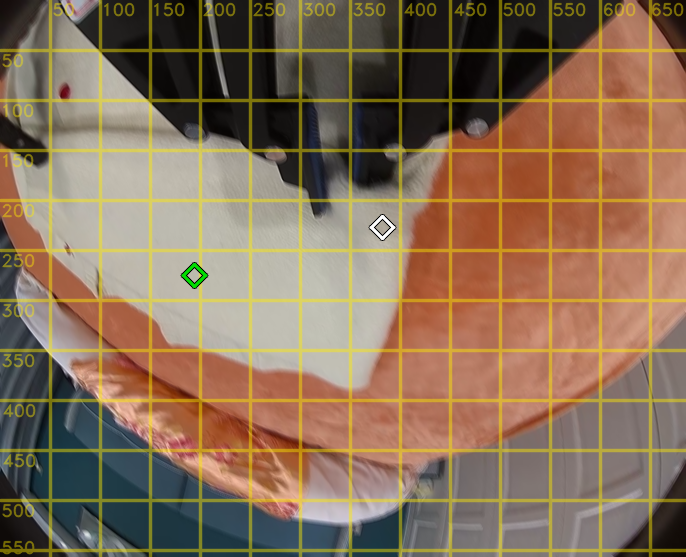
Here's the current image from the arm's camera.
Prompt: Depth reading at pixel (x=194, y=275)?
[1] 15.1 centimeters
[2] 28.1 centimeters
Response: 1

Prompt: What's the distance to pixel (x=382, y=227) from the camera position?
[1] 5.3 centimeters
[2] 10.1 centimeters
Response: 2

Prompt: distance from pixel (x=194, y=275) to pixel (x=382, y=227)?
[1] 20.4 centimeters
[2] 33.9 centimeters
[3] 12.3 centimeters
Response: 3

